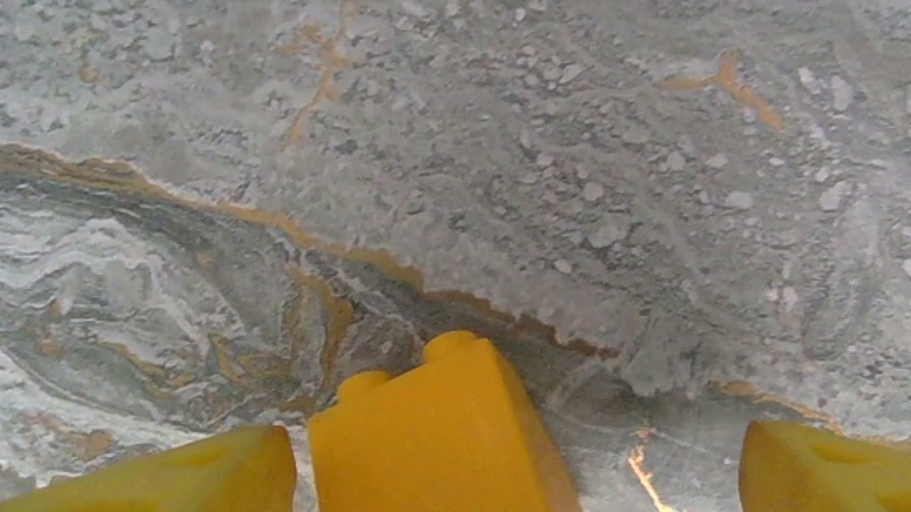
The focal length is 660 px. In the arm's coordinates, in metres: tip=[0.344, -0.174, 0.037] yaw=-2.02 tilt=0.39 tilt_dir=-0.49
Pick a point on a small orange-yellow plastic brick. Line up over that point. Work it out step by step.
Small orange-yellow plastic brick: at (439, 479)
Going straight down, the gripper lands at: (514, 460)
Error right in the image ≈ -0.010 m
Error up in the image ≈ 0.001 m
Image right, in the arm's axes = (cos(yaw), sin(yaw)) = (cos(-2.02), sin(-2.02)) = (-0.434, -0.901)
Image up, in the arm's axes = (-sin(yaw), cos(yaw)) = (0.901, -0.434)
Move = error right × image right + error up × image up = -0.010 × (-0.434, -0.901) + 0.001 × (0.901, -0.434) = (0.005, 0.009) m
Target = tip + move = (0.344, -0.174) + (0.005, 0.009) = (0.349, -0.165) m
Distance to move = √(0.005² + 0.009²) = 0.010 m
Lined up already (within 0.02 m)? 0.010 < 0.02, so yes
